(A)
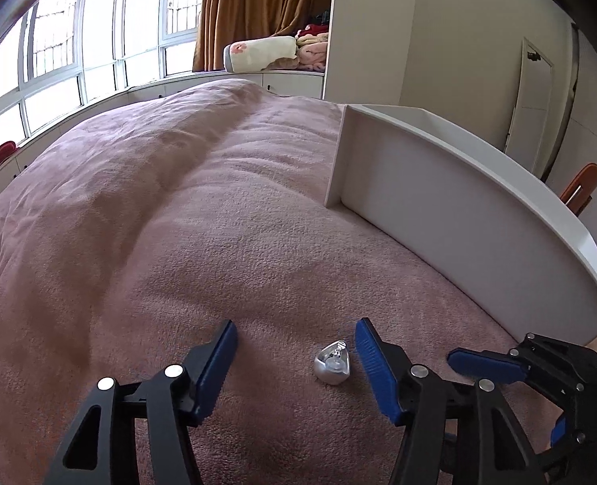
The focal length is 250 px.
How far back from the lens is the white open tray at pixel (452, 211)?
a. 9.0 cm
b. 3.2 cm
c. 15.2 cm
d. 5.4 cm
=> c. 15.2 cm
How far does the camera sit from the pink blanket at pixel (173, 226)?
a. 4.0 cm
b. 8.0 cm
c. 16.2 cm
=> c. 16.2 cm
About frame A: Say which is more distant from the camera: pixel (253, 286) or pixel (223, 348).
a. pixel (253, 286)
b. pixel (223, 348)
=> a. pixel (253, 286)
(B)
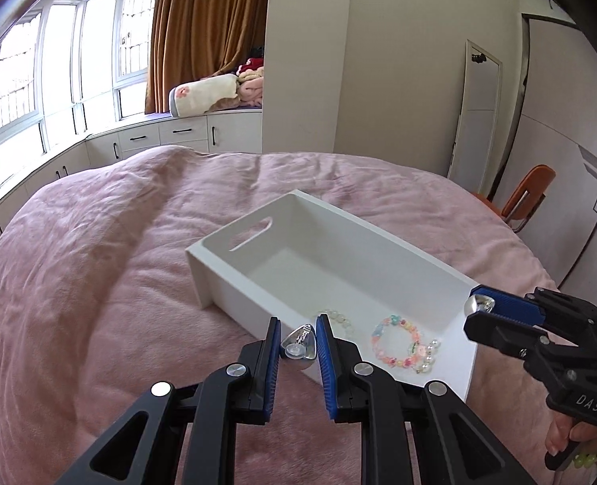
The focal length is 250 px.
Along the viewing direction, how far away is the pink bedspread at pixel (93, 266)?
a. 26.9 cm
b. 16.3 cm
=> a. 26.9 cm
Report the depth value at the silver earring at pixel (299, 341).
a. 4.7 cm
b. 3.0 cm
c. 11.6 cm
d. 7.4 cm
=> c. 11.6 cm
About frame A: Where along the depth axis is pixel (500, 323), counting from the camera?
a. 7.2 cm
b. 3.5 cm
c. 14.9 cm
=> c. 14.9 cm
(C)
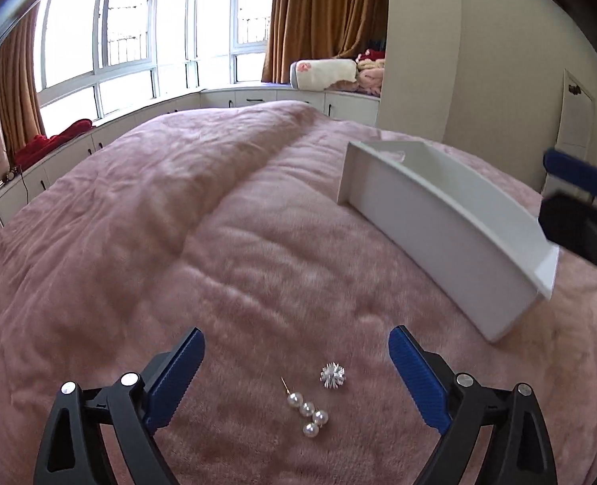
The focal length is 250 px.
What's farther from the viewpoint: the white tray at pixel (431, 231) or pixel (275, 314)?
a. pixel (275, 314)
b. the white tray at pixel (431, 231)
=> b. the white tray at pixel (431, 231)
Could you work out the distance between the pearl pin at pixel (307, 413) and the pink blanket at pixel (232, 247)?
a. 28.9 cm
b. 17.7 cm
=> b. 17.7 cm
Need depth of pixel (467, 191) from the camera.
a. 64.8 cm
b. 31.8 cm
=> b. 31.8 cm
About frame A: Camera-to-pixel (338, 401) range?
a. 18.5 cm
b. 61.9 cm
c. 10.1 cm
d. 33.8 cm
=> c. 10.1 cm
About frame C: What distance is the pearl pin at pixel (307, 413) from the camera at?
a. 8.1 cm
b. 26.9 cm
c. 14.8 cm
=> c. 14.8 cm
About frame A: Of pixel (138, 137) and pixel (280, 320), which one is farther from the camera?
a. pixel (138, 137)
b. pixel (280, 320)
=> a. pixel (138, 137)
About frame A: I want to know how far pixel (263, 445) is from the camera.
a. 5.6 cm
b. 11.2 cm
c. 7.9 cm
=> c. 7.9 cm
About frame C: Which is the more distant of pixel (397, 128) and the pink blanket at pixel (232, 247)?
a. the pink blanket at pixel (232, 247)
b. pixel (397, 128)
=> b. pixel (397, 128)
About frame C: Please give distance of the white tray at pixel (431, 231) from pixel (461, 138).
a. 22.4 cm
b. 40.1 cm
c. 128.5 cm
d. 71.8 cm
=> c. 128.5 cm
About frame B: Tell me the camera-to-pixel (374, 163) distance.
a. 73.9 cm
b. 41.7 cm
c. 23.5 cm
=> a. 73.9 cm
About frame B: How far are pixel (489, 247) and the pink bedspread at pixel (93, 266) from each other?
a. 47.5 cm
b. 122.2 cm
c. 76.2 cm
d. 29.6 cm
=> c. 76.2 cm
